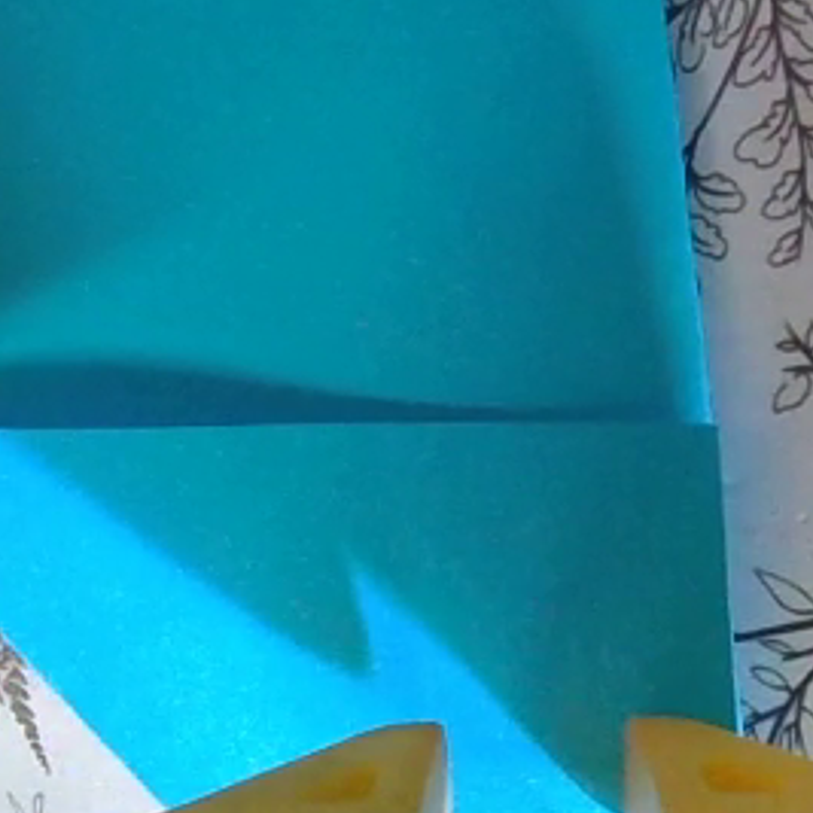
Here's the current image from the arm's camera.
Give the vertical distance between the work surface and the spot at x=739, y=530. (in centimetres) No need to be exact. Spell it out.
Zero centimetres.
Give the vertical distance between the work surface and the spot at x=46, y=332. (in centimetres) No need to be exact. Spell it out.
Two centimetres.
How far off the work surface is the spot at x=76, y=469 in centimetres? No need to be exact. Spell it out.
Two centimetres.
